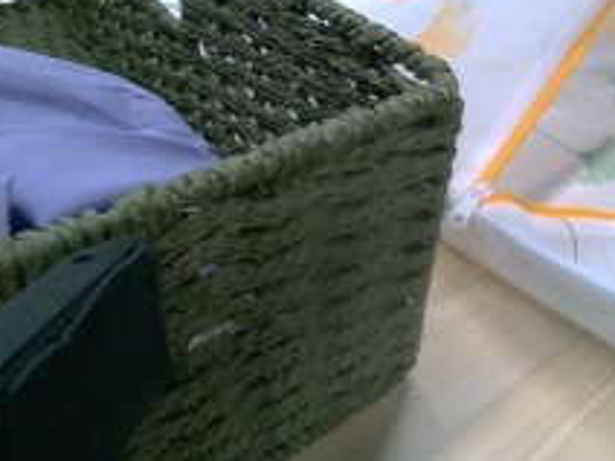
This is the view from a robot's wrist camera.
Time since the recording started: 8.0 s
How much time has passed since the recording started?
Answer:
8.0 s
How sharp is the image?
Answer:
Slightly blurry and low resolution
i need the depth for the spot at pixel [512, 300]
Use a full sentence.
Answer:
In camera coordinates, the spot at pixel [512, 300] has a depth of 25.7 centimetres.
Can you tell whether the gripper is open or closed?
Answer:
No, only one dark gripper part is visible at the left edge, so it isn't clear whether it is open or closed.
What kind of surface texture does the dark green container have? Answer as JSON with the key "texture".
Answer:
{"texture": "woven"}
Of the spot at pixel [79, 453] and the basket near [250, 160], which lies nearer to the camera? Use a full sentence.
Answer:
Weighing the spot at pixel [79, 453] against the basket near [250, 160] for camera distance, the nearer is the spot at pixel [79, 453].
